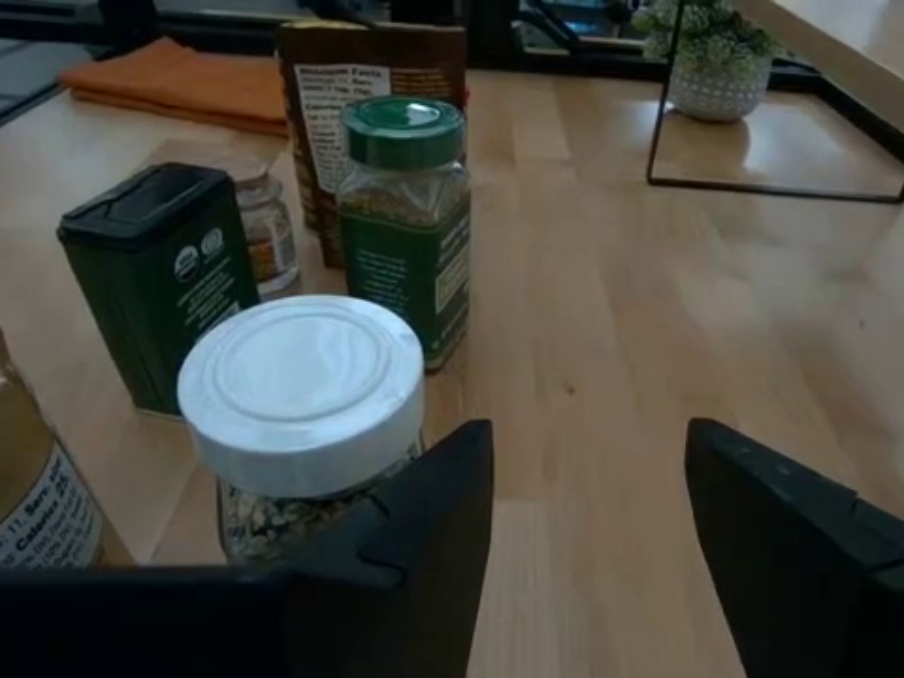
Question: Were the photo printed and hung upside down on a wall, which of the green screw cap seen at 403,129 or the white-lidded jar seen at 298,392 would be seen nearer the floor?
Answer: The green screw cap.

Question: If someone denied that the green-lidded jar seen at 403,187 is farther from the camera than the white-lidded jar seen at 298,392, would they be wrong or right?
Answer: Wrong.

